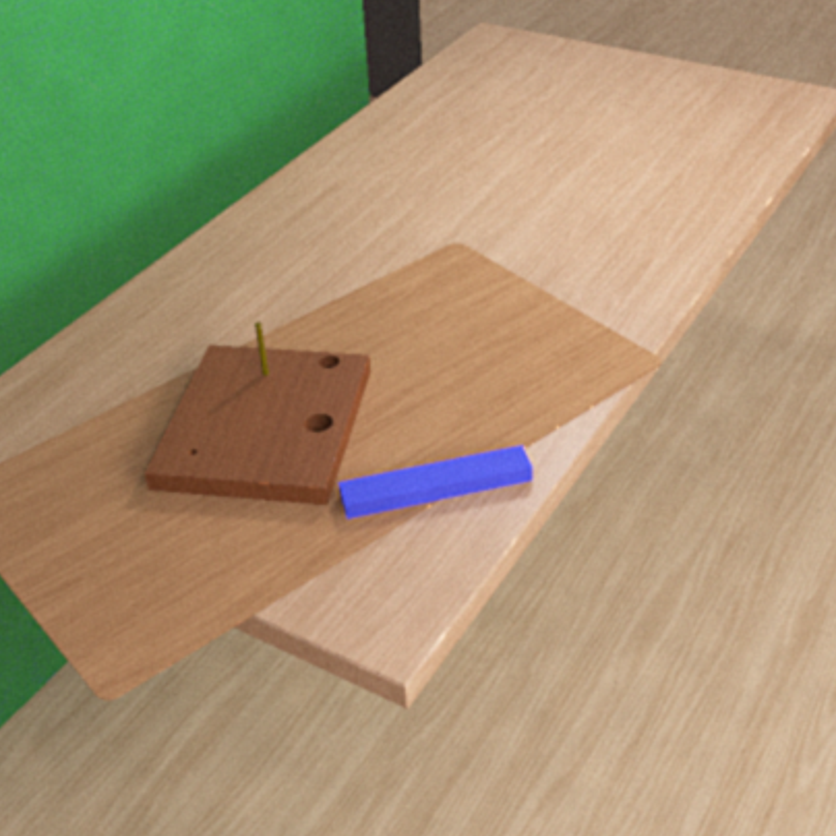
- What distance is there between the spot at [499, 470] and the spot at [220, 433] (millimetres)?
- 255 mm
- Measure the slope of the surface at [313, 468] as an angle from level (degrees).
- 0°
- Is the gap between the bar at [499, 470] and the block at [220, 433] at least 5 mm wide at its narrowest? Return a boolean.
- true
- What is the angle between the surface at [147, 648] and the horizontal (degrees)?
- 0°
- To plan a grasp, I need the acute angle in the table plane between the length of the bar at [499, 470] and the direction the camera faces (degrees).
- 78°
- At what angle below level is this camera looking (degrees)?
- 39°
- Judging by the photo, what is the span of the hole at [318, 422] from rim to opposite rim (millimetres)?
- 27 mm
